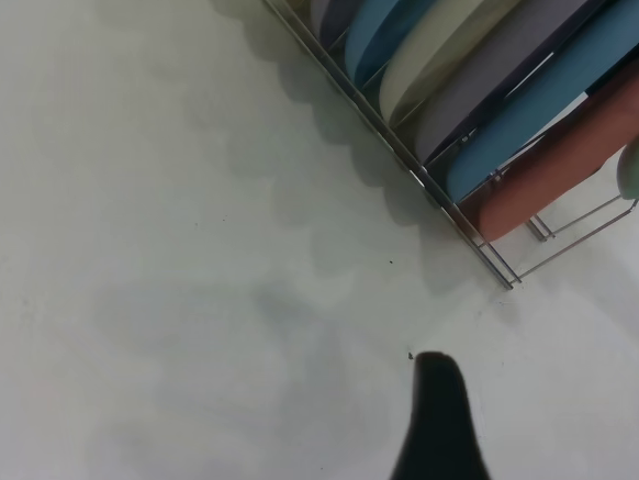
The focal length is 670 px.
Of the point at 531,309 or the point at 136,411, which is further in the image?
the point at 531,309

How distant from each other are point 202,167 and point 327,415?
15.3 centimetres

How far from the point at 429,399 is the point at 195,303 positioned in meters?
0.243

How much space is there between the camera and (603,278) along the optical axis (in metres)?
0.575

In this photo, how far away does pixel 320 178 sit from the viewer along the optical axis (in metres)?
0.430

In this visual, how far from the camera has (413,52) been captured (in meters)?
0.403

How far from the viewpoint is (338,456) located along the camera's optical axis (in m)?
0.342

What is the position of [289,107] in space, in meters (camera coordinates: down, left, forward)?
(-0.088, 0.020, 0.446)

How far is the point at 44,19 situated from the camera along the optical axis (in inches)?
14.39

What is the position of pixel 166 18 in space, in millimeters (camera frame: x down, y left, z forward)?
(-136, 94, 419)

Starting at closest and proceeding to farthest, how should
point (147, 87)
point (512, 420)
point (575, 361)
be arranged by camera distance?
1. point (147, 87)
2. point (512, 420)
3. point (575, 361)

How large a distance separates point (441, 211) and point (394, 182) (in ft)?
0.143

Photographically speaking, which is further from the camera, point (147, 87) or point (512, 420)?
point (512, 420)

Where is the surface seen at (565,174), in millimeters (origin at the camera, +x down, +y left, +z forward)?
(-38, -142, 387)

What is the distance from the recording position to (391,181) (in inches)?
18.57

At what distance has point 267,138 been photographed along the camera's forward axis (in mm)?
419

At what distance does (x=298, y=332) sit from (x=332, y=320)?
0.026 m

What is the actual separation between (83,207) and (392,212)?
0.680 ft

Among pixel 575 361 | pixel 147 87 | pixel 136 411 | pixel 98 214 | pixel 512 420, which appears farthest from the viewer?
pixel 575 361

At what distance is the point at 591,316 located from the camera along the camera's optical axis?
1.760 feet

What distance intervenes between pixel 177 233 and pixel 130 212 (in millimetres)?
26

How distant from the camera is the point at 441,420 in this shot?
100 mm

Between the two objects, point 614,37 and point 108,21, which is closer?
point 614,37
